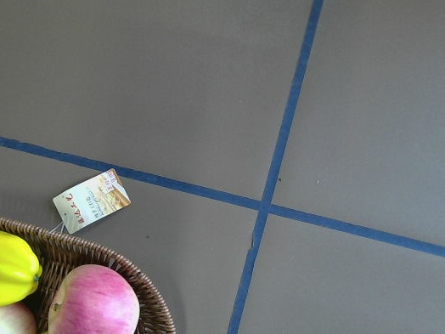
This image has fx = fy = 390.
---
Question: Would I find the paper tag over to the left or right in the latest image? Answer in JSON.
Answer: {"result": "left"}

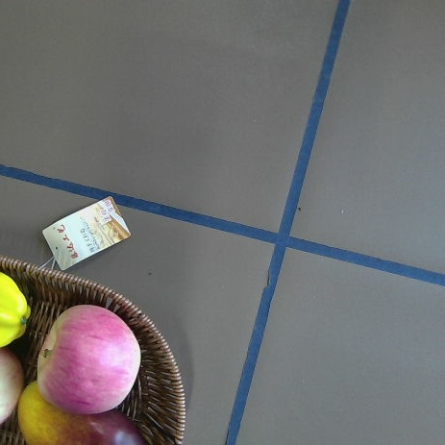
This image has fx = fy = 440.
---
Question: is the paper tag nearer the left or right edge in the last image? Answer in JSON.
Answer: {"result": "left"}

